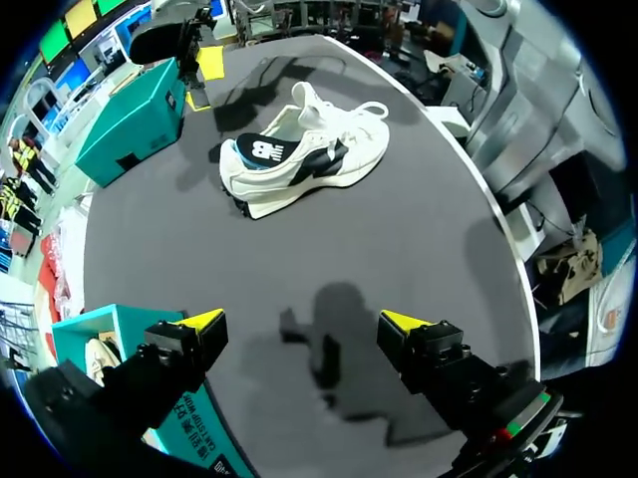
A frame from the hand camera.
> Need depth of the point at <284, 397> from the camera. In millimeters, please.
The depth is 231 mm.
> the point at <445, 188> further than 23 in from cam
no
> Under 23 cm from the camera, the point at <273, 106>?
no
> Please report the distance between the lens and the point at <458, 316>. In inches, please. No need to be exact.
I'd say 10 in.
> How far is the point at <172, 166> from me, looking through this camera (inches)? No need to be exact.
Somewhere near 15 in.
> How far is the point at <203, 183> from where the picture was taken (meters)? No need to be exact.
That's 0.35 m.
